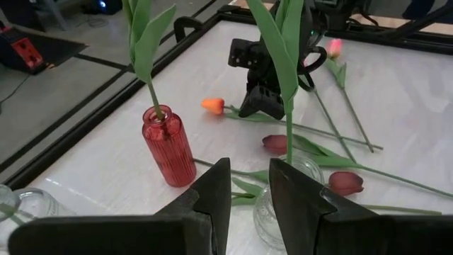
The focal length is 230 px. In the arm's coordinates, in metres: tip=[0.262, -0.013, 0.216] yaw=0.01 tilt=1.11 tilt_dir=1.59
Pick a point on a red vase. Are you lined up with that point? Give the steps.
Red vase: at (168, 144)
Where the gripper would land if lowered vertically: below the image
Gap right in the image ≈ -0.089 m
Gap up in the image ≈ 0.123 m
Image right, in the arm's axes = (cos(yaw), sin(yaw)) = (cos(0.01), sin(0.01)) = (1.000, 0.010)
Image up, in the arm's axes = (-sin(yaw), cos(yaw)) = (-0.010, 1.000)
Move = gap right × image right + gap up × image up = -0.089 × (1.000, 0.010) + 0.123 × (-0.010, 1.000) = (-0.090, 0.122) m
New position = tip + move = (0.262, -0.013) + (-0.090, 0.122) = (0.172, 0.109) m
Distance to move = √((-0.090)² + 0.122²) = 0.152 m
Lined up (within 0.02 m)? 0.152 ≥ 0.02, so no
